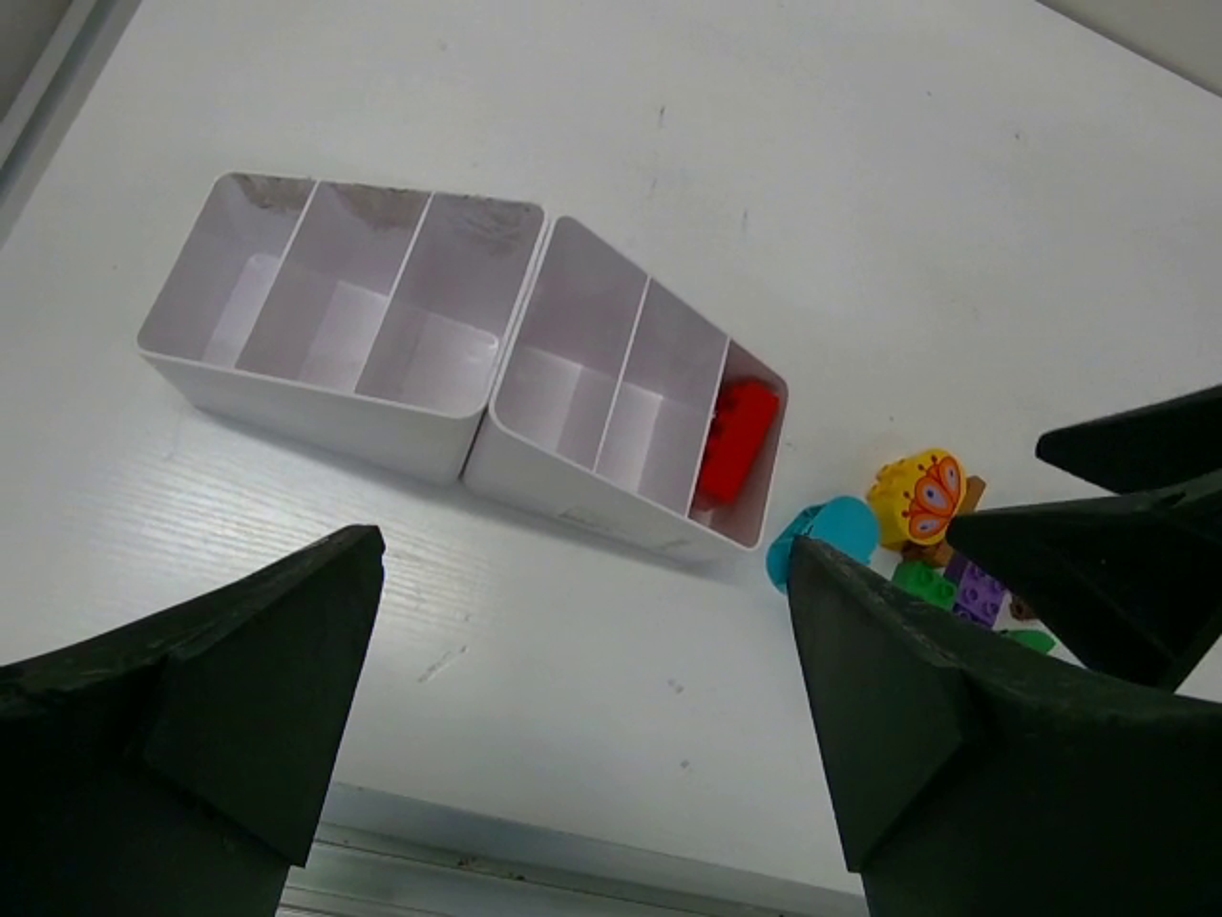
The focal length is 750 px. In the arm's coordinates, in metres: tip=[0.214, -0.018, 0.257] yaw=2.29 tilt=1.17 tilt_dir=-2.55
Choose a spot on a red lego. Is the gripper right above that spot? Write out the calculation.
Red lego: pixel (745, 411)
Going straight down, the gripper lands at: (457, 620)
Gap right in the picture ≈ 0.129 m
Gap up in the picture ≈ 0.102 m
Picture right, in the arm's axes = (cos(yaw), sin(yaw)) = (cos(2.29), sin(2.29)) = (-0.659, 0.752)
Picture up, in the arm's axes = (-sin(yaw), cos(yaw)) = (-0.752, -0.659)
Move = gap right · picture right + gap up · picture up = 0.129 · (-0.659, 0.752) + 0.102 · (-0.752, -0.659) = (-0.162, 0.030) m
New position = tip + move = (0.214, -0.018) + (-0.162, 0.030) = (0.052, 0.012) m
Length of the move = √((-0.162)² + 0.030²) = 0.165 m
Lined up (within 0.02 m)? 0.165 ≥ 0.02, so no
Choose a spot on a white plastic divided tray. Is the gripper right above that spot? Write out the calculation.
White plastic divided tray: pixel (337, 316)
Going straight down, the gripper lands at: (457, 620)
Gap right in the picture ≈ -0.073 m
Gap up in the picture ≈ 0.155 m
Picture right, in the arm's axes = (cos(yaw), sin(yaw)) = (cos(2.29), sin(2.29)) = (-0.659, 0.752)
Picture up, in the arm's axes = (-sin(yaw), cos(yaw)) = (-0.752, -0.659)
Move = gap right · picture right + gap up · picture up = -0.073 · (-0.659, 0.752) + 0.155 · (-0.752, -0.659) = (-0.068, -0.157) m
New position = tip + move = (0.214, -0.018) + (-0.068, -0.157) = (0.146, -0.175) m
Length of the move = √((-0.068)² + (-0.157)²) = 0.171 m
Lined up (within 0.02 m)? 0.171 ≥ 0.02, so no
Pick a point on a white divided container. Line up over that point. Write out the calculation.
White divided container: pixel (566, 421)
Going straight down, the gripper lands at: (457, 620)
Gap right in the picture ≈ 0.052 m
Gap up in the picture ≈ 0.110 m
Picture right, in the arm's axes = (cos(yaw), sin(yaw)) = (cos(2.29), sin(2.29)) = (-0.659, 0.752)
Picture up, in the arm's axes = (-sin(yaw), cos(yaw)) = (-0.752, -0.659)
Move = gap right · picture right + gap up · picture up = 0.052 · (-0.659, 0.752) + 0.110 · (-0.752, -0.659) = (-0.117, -0.033) m
New position = tip + move = (0.214, -0.018) + (-0.117, -0.033) = (0.097, -0.051) m
Length of the move = √((-0.117)² + (-0.033)²) = 0.122 m
Already lined up (within 0.02 m)? 0.122 ≥ 0.02, so no
